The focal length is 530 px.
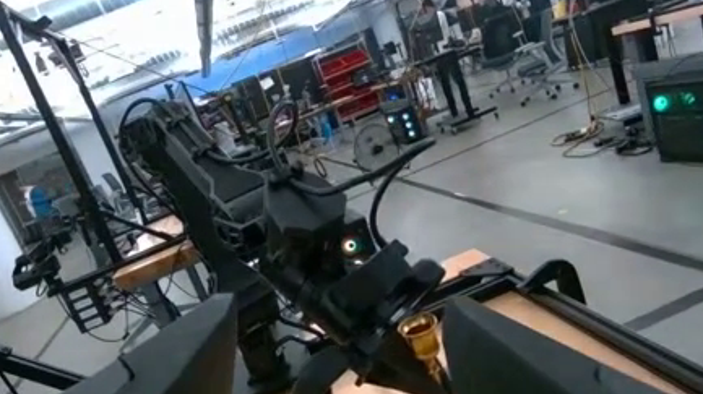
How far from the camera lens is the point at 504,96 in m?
6.588

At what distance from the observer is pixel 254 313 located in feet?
2.249

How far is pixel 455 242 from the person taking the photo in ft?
10.932

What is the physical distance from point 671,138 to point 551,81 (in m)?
3.131

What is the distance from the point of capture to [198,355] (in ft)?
0.246

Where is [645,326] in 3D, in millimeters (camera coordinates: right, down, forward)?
(1044, 468, 1969)

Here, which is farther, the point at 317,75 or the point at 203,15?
the point at 317,75

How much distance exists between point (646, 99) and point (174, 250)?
3.023 meters

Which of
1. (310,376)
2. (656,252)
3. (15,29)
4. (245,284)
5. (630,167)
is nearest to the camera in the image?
(310,376)

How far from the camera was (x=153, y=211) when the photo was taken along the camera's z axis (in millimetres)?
2609

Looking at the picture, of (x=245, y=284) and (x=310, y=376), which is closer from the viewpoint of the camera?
(x=310, y=376)

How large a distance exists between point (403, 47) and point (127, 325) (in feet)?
13.858

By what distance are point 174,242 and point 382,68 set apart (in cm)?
450.0

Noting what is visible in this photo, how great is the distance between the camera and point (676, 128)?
10.877ft

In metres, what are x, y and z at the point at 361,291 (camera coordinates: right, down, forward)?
(0.007, 0.078, 0.436)

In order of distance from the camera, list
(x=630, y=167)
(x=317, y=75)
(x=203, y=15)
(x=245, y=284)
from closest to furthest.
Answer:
(x=245, y=284), (x=630, y=167), (x=203, y=15), (x=317, y=75)

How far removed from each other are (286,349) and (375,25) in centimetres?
573.1

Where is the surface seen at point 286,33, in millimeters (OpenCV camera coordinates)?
(-707, -1747, 5709)

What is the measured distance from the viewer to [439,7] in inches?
234.87

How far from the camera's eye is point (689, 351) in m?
1.771

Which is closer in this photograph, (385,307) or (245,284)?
(385,307)

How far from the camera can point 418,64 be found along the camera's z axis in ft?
19.344

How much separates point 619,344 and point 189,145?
0.502m
